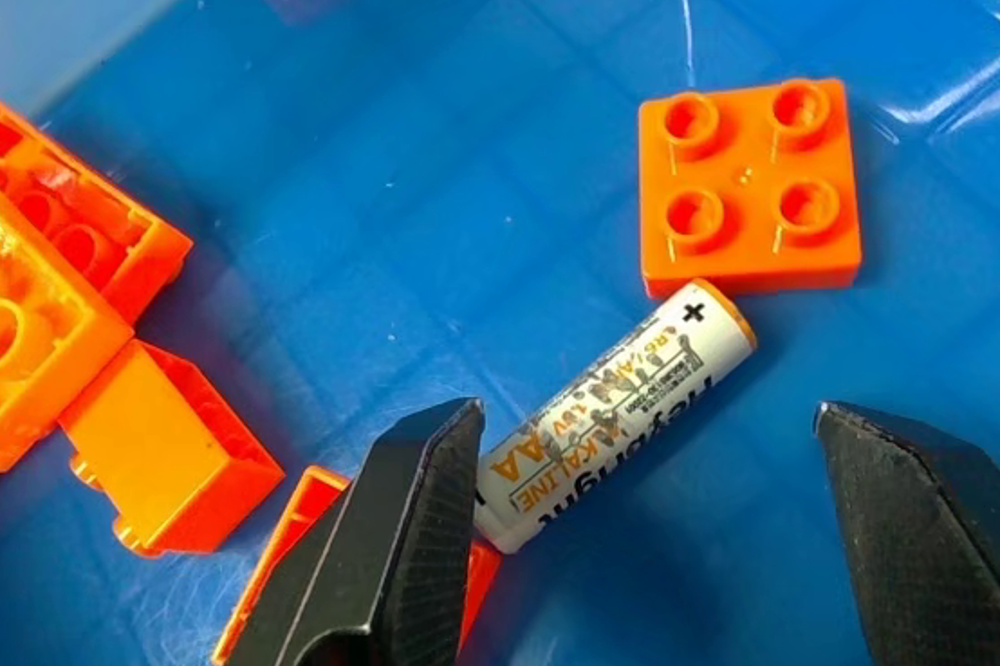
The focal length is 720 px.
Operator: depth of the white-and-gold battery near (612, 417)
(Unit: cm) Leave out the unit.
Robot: 10
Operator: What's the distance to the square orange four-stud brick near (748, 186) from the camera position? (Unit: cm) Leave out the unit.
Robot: 11
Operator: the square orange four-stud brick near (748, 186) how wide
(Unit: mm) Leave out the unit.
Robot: 32
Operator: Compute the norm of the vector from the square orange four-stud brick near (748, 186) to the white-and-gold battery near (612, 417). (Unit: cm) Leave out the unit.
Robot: 4
